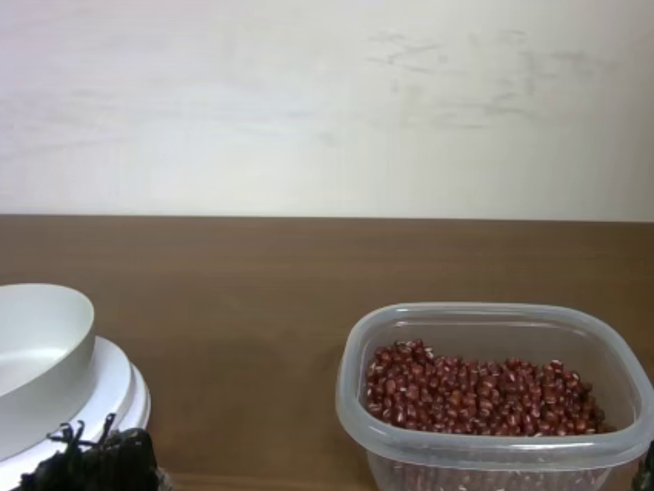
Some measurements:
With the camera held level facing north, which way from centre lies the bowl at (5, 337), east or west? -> west
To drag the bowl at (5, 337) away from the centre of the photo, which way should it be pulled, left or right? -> left
